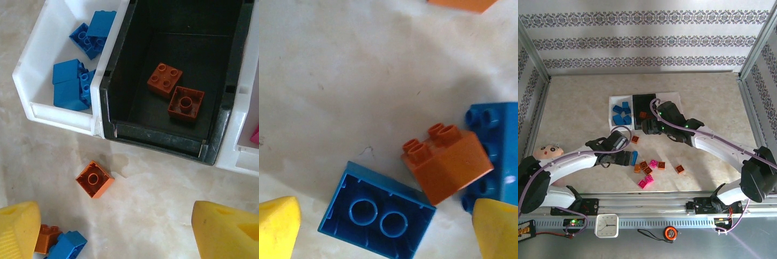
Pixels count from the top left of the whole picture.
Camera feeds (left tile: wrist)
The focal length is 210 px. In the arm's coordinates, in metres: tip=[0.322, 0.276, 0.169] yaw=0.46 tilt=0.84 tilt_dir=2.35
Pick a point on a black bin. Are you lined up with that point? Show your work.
Black bin: pixel (158, 135)
Going straight down, the gripper lands at: (163, 207)
Error right in the picture ≈ 0.006 m (measured in the arm's xy plane; from this camera angle, the point appears left of the landing spot)
Error up in the picture ≈ 0.071 m
Picture right, in the arm's axes = (cos(yaw), sin(yaw)) = (cos(0.46), sin(0.46)) = (0.896, 0.444)
Picture up, in the arm's axes = (-sin(yaw), cos(yaw)) = (-0.444, 0.896)
Move = error right * picture right + error up * picture up = 0.006 * (0.896, 0.444) + 0.071 * (-0.444, 0.896) = (-0.026, 0.066) m
Target = tip + move = (0.322, 0.276) + (-0.026, 0.066) = (0.296, 0.342) m
Length of the move = sqrt((-0.026)^2 + 0.066^2) = 0.071 m
Lined up (within 0.02 m)? 0.071 >= 0.02, so no
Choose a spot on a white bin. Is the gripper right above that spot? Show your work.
White bin: pixel (58, 114)
Going straight down, the gripper lands at: (163, 207)
Error right in the picture ≈ -0.114 m
Error up in the picture ≈ 0.110 m
Picture right, in the arm's axes = (cos(yaw), sin(yaw)) = (cos(0.46), sin(0.46)) = (0.896, 0.444)
Picture up, in the arm's axes = (-sin(yaw), cos(yaw)) = (-0.444, 0.896)
Move = error right * picture right + error up * picture up = -0.114 * (0.896, 0.444) + 0.110 * (-0.444, 0.896) = (-0.151, 0.048) m
Target = tip + move = (0.322, 0.276) + (-0.151, 0.048) = (0.171, 0.324) m
Length of the move = sqrt((-0.151)^2 + 0.048^2) = 0.158 m
Lined up (within 0.02 m)? 0.158 >= 0.02, so no
